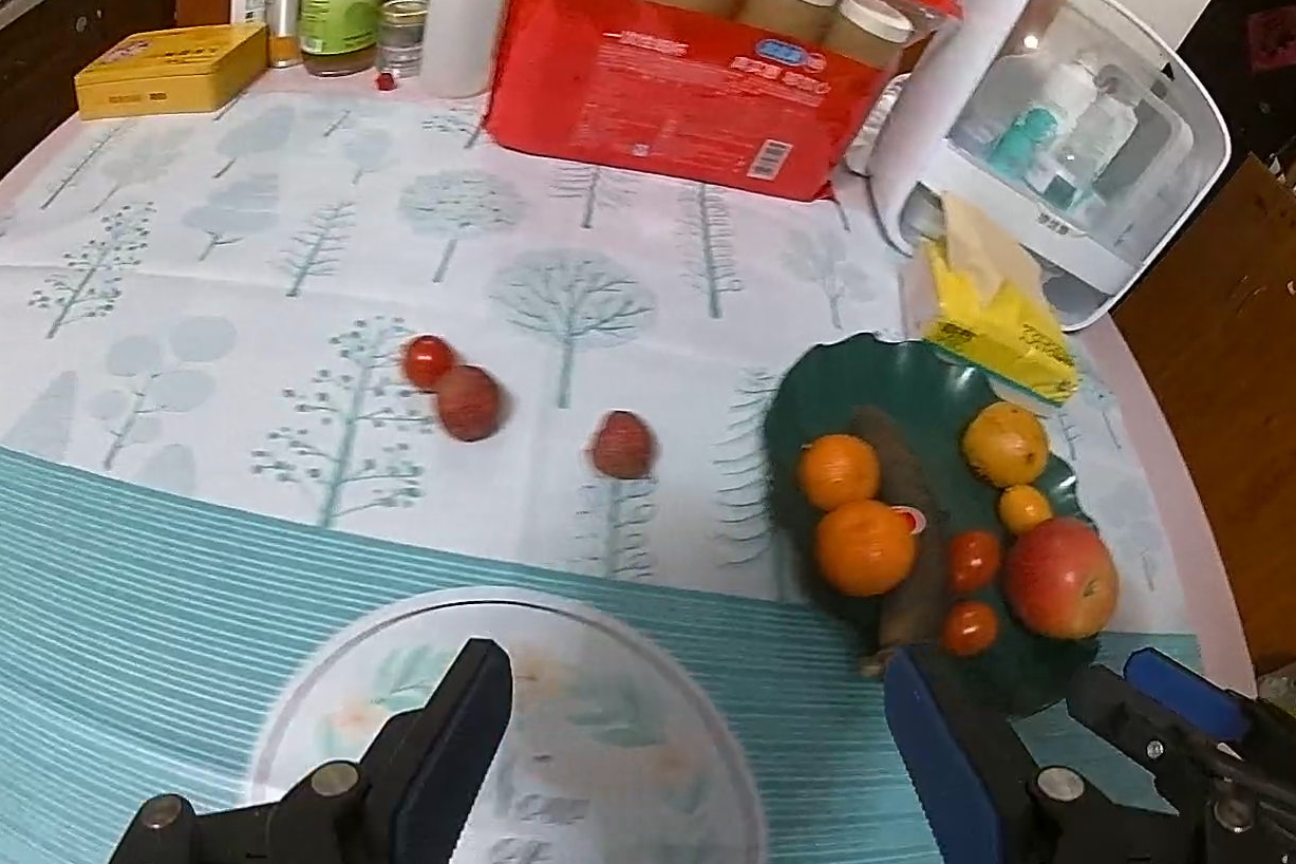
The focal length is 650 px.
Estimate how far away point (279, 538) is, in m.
0.236
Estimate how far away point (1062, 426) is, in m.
0.463
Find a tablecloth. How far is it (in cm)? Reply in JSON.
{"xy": [167, 573], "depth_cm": 20.8}
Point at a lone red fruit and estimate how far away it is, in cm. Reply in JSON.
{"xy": [623, 445], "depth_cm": 28.8}
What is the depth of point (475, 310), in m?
0.335
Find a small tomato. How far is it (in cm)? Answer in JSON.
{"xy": [428, 360], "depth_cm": 28.3}
